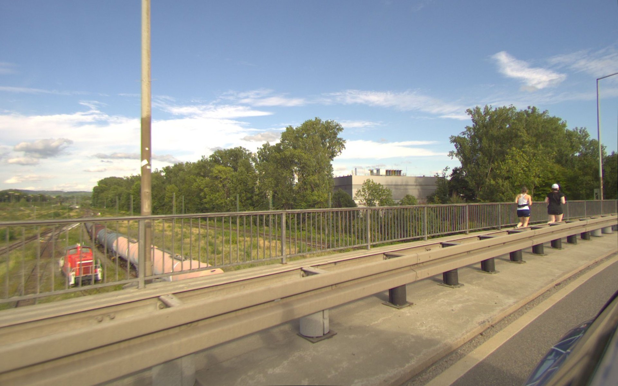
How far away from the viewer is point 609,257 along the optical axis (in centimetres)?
722

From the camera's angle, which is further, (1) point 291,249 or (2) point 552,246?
(1) point 291,249

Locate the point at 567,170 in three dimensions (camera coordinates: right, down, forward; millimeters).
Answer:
(52224, -3591, 63545)

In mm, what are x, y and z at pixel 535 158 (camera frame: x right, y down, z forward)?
(43659, -5559, 60389)

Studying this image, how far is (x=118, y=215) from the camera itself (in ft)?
14.0

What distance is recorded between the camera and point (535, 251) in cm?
733

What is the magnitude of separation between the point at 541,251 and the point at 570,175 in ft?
248

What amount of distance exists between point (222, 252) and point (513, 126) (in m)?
75.0

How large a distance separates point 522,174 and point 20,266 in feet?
280

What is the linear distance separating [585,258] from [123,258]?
4978 centimetres

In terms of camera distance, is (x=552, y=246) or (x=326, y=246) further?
(x=326, y=246)

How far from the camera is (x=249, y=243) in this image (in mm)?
61184

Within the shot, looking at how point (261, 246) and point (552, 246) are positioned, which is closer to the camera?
point (552, 246)

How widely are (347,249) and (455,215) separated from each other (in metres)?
45.8

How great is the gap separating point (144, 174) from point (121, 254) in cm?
4819

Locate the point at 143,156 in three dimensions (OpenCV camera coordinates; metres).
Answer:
(-2.43, -0.47, 4.82)

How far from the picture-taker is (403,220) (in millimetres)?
8438

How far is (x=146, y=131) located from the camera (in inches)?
190

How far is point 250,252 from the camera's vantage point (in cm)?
5139

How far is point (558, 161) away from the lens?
72.7 meters

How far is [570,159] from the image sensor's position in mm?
71983

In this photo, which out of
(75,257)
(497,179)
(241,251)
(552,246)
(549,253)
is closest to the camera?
(549,253)

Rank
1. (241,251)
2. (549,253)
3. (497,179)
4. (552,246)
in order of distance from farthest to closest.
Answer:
(497,179) > (241,251) > (552,246) > (549,253)
